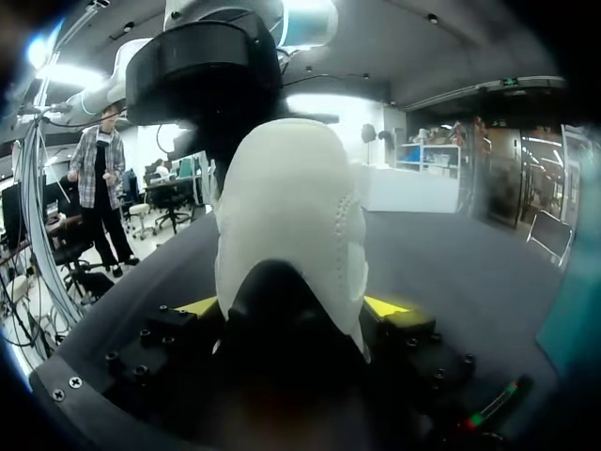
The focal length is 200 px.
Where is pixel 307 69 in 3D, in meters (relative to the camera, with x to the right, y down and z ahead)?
(0.301, -3.626, 3.493)

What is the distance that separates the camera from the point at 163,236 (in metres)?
2.365

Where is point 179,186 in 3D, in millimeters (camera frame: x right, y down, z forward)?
(-1438, -520, 2160)

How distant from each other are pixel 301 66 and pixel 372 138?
2.384 meters

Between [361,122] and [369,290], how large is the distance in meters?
5.169

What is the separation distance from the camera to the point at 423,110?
140.23 inches

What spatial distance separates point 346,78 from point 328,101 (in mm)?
832

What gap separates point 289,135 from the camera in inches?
2.84

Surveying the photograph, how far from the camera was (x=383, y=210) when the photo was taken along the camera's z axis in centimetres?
42.7

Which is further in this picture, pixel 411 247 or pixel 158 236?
pixel 158 236

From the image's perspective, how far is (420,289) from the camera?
0.150 meters

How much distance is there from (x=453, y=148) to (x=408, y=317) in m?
3.764

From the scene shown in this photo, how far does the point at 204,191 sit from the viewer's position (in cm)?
206.9

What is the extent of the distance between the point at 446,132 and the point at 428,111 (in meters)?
1.617

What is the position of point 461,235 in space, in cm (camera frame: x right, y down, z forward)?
(31.1, 1.4, 27.2)

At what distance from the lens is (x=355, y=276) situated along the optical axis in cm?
7.8

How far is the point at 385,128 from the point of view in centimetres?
423.6

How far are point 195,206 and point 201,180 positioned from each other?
0.300 meters

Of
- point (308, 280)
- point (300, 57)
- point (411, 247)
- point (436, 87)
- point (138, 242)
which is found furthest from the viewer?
point (300, 57)

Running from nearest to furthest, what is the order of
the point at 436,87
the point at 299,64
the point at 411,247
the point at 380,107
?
the point at 411,247 → the point at 436,87 → the point at 299,64 → the point at 380,107

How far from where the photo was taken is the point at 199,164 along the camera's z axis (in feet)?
6.449

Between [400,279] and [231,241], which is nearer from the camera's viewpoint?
[231,241]

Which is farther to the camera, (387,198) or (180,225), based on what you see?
(180,225)
